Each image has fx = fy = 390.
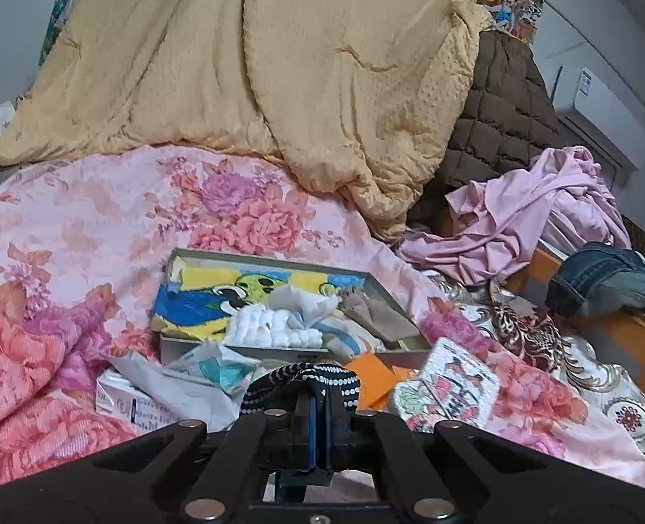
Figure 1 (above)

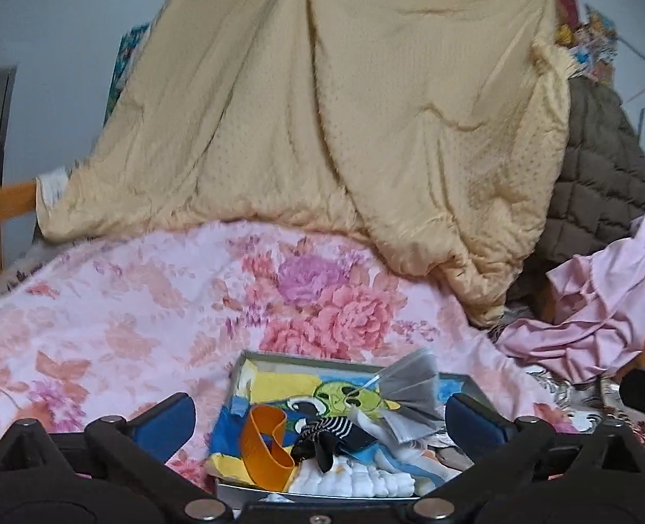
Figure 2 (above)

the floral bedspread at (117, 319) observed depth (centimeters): 44.5
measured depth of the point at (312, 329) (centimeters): 65.3
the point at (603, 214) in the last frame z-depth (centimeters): 74.9
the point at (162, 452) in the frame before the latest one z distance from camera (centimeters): 7.4
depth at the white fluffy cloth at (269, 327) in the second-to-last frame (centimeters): 47.3
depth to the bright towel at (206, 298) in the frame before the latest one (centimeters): 55.1
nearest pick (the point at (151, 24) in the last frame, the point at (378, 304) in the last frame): point at (378, 304) in the last frame
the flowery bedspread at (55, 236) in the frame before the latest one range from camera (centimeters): 42.7
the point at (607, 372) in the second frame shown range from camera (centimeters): 51.1
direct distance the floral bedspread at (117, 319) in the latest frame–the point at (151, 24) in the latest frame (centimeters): 106.2
